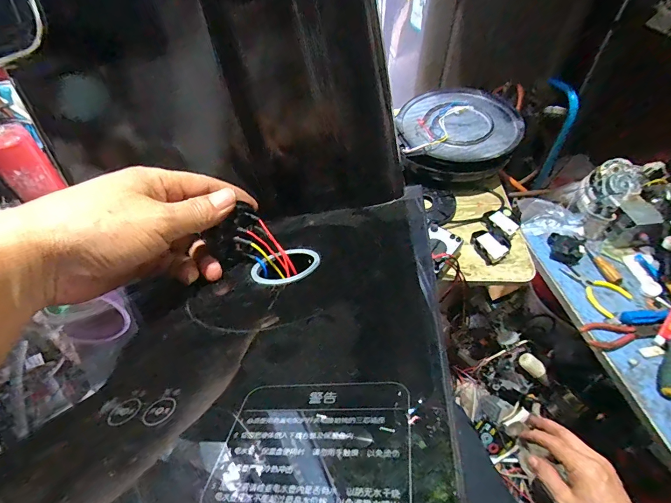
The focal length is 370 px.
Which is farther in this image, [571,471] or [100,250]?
[571,471]

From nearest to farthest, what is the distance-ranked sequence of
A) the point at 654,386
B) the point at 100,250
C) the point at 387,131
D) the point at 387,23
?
the point at 100,250 < the point at 387,131 < the point at 654,386 < the point at 387,23

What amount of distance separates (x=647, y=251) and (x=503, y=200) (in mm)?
303

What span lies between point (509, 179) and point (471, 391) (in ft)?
2.038

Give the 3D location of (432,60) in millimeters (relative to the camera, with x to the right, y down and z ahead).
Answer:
(282, -555, 1066)

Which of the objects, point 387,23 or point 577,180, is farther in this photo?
point 387,23

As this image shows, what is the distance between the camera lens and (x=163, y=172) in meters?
0.256

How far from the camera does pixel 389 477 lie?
12.5cm

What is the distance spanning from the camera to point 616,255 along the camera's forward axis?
0.779 m

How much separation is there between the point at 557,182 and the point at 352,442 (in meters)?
1.291

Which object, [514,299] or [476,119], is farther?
[514,299]

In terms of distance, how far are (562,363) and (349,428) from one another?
39.44 inches

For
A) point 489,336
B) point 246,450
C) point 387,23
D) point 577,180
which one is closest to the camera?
point 246,450

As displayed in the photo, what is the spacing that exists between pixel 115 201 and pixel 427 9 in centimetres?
107.1

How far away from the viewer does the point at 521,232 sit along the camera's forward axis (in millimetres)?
807

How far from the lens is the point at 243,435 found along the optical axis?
152 mm

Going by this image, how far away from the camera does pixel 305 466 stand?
13.5 centimetres

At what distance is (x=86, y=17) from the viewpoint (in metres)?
0.872

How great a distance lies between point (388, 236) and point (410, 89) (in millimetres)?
1013

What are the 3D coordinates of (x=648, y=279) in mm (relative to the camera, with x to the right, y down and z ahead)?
(627, 57, 735)

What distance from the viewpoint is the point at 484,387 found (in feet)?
3.315

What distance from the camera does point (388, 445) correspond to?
13.4 cm

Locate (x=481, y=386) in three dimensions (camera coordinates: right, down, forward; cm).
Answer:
(40.3, 37.2, 101.0)
